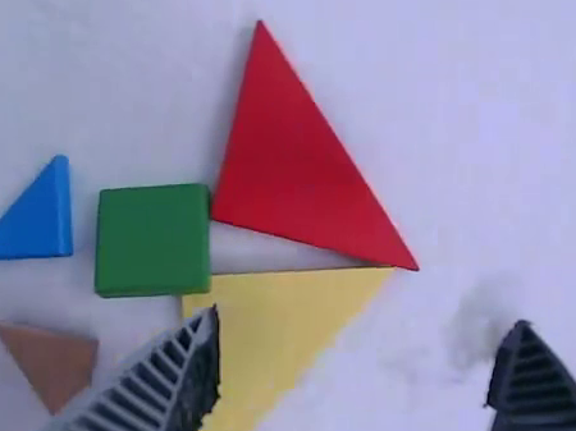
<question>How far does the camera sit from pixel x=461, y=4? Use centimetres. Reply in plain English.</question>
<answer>Relative to the camera, pixel x=461, y=4 sits at a depth of 19.2 cm.</answer>
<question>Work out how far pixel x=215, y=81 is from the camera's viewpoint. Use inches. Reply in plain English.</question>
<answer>In camera coordinates, pixel x=215, y=81 has a depth of 7.6 in.</answer>
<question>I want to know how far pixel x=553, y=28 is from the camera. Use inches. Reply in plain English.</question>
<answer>From the viewpoint of this photo, pixel x=553, y=28 is 7.5 in away.</answer>
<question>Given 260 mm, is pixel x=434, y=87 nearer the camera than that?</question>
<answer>Yep.</answer>
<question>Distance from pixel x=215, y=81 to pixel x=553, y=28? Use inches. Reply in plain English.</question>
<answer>A string stretched from pixel x=553, y=28 to pixel x=215, y=81 would measure 4.3 in.</answer>
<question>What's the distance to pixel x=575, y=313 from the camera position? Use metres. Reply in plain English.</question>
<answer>In camera coordinates, pixel x=575, y=313 has a depth of 0.186 m.</answer>
